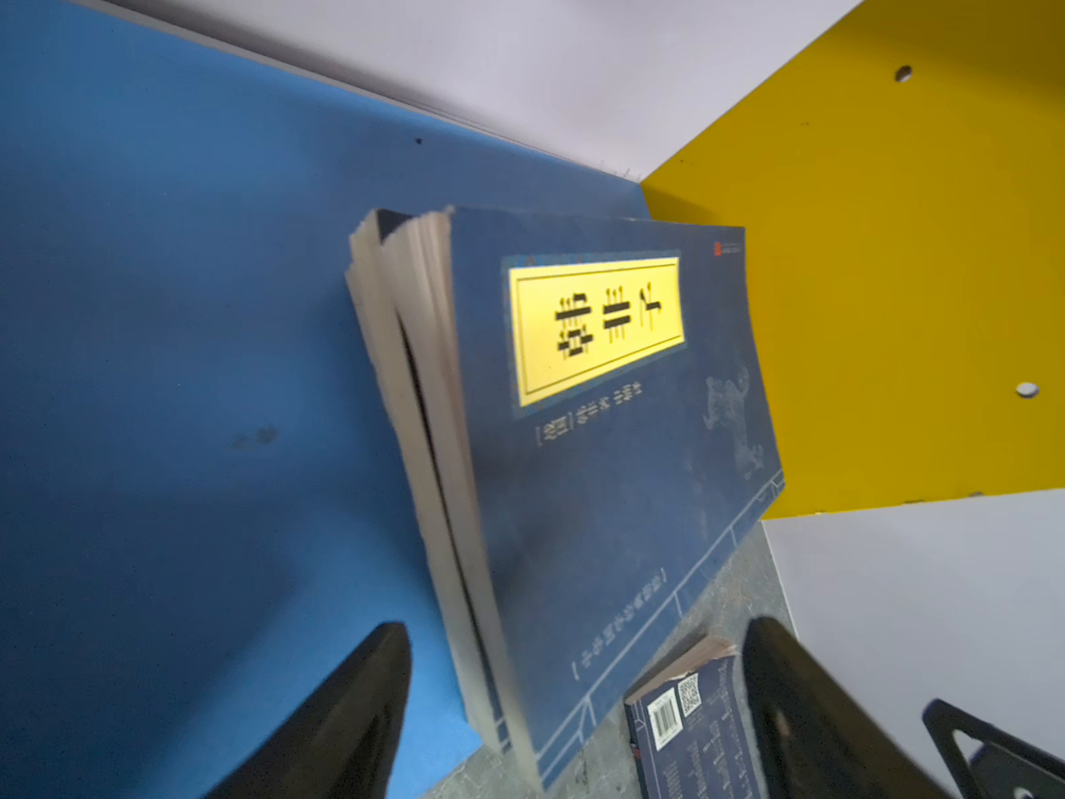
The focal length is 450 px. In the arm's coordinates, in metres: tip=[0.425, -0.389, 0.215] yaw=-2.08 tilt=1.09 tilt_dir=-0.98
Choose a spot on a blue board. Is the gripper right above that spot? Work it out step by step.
Blue board: pixel (172, 547)
Where the gripper would land: (520, 651)
Error right in the picture: about -0.067 m
Error up in the picture: about 0.020 m
Picture right, in the arm's axes = (cos(yaw), sin(yaw)) = (cos(-2.08), sin(-2.08)) = (-0.487, -0.873)
Picture up, in the arm's axes = (-sin(yaw), cos(yaw)) = (0.873, -0.487)
Move = error right * picture right + error up * picture up = -0.067 * (-0.487, -0.873) + 0.020 * (0.873, -0.487) = (0.050, 0.049) m
Target = tip + move = (0.425, -0.389) + (0.050, 0.049) = (0.475, -0.340) m
Distance to move = sqrt(0.050^2 + 0.049^2) = 0.070 m
Lined up (within 0.02 m)? 0.070 >= 0.02, so no
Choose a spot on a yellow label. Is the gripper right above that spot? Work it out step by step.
Yellow label: pixel (594, 314)
Where the gripper would land: (520, 651)
Error right in the picture: about 0.008 m
Error up in the picture: about 0.081 m
Picture right, in the arm's axes = (cos(yaw), sin(yaw)) = (cos(-2.08), sin(-2.08)) = (-0.487, -0.873)
Picture up, in the arm's axes = (-sin(yaw), cos(yaw)) = (0.873, -0.487)
Move = error right * picture right + error up * picture up = 0.008 * (-0.487, -0.873) + 0.081 * (0.873, -0.487) = (0.067, -0.046) m
Target = tip + move = (0.425, -0.389) + (0.067, -0.046) = (0.492, -0.435) m
Distance to move = sqrt(0.067^2 + (-0.046)^2) = 0.081 m
Lined up (within 0.02 m)? 0.081 >= 0.02, so no
